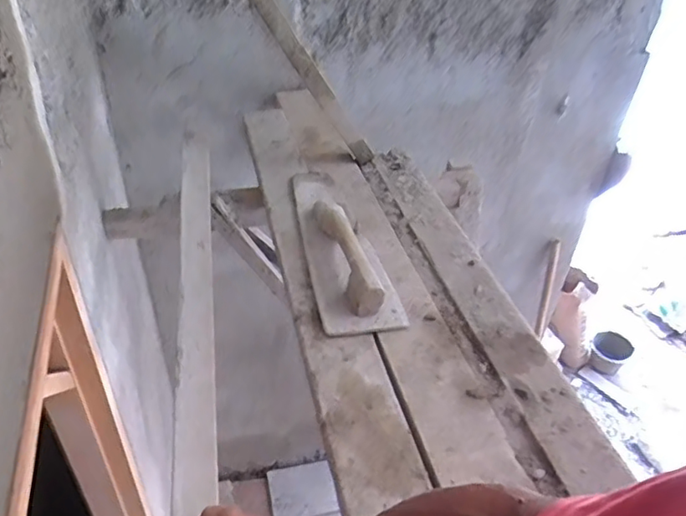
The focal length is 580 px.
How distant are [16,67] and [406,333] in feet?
2.16

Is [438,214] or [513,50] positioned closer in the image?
[438,214]

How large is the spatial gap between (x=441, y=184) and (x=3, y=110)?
98.4 centimetres

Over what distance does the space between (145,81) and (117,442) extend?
1029 millimetres

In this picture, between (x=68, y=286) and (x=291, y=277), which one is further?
(x=291, y=277)

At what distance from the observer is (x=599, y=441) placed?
76.5cm

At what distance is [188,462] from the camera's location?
2.181ft

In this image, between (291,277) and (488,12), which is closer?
(291,277)

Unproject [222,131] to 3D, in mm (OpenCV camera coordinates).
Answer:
(-367, -388, 1769)

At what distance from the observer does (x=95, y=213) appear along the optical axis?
120.2 cm

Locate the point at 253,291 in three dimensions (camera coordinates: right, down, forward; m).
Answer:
(-0.374, 0.137, 2.403)

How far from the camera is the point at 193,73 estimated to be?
1.69 metres

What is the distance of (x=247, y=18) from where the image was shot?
1611 millimetres

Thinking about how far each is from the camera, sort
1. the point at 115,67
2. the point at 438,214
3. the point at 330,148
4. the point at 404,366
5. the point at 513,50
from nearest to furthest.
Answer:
the point at 404,366 → the point at 438,214 → the point at 330,148 → the point at 115,67 → the point at 513,50

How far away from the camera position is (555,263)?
8.717 ft

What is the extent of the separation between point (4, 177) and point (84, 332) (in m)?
0.41

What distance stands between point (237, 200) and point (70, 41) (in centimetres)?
49.3

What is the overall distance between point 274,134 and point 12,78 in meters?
0.76

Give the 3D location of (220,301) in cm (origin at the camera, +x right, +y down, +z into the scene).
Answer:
(-52.3, 18.4, 246.6)

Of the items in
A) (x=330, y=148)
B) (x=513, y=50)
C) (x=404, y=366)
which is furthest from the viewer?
(x=513, y=50)

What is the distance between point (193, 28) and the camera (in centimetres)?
162.4

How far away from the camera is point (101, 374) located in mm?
1032

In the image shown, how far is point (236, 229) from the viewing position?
52.06 inches
